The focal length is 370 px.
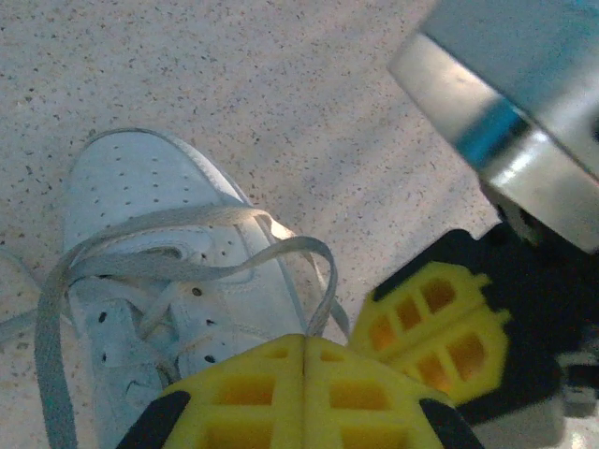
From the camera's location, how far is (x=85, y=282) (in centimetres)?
13.5

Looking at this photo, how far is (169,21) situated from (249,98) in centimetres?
8.0

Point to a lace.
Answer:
(50, 355)

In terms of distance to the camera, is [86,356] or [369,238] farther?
[369,238]

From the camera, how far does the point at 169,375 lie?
11.5cm

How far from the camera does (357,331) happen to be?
125 millimetres

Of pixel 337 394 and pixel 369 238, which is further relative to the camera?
pixel 369 238

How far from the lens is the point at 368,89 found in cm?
31.0

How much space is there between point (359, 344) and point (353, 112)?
218 millimetres

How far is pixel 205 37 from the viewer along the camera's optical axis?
0.267 meters

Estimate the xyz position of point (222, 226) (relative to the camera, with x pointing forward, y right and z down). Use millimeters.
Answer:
(156, -33, 1)

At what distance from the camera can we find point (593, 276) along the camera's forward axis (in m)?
0.082

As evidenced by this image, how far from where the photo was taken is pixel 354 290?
24.6 centimetres

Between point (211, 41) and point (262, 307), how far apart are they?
0.214 m

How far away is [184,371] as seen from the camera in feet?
0.374

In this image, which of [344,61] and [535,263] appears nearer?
[535,263]

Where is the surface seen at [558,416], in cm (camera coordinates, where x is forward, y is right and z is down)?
(8.4, 6.1, 4.5)

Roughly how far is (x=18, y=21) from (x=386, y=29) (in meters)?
0.289
